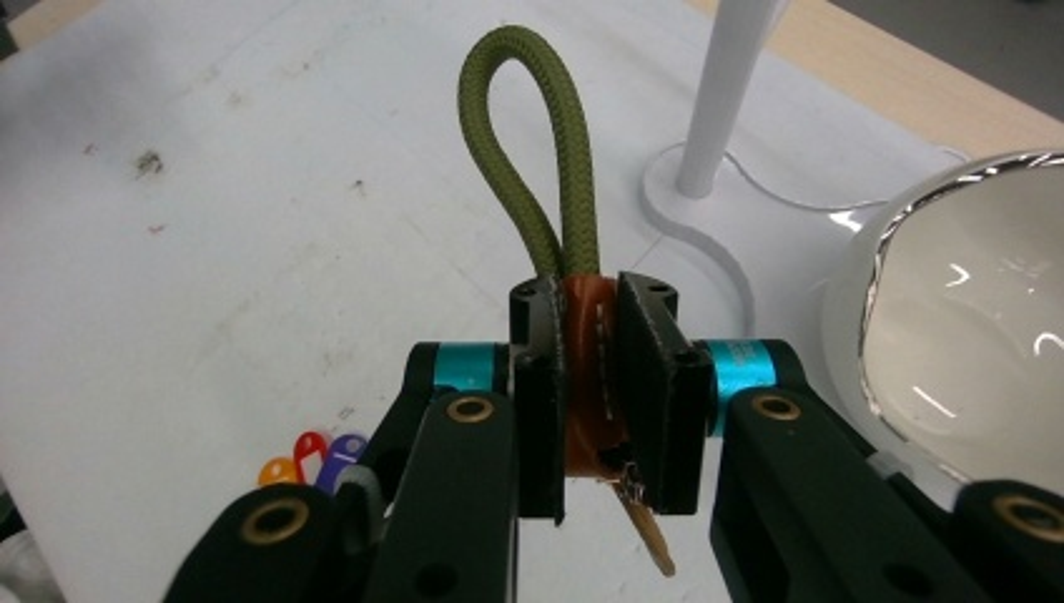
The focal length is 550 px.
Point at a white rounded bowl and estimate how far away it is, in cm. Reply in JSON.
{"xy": [967, 340], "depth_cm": 25.2}
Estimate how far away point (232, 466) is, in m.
0.29
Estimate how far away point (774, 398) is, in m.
0.07
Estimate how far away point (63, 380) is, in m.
0.32
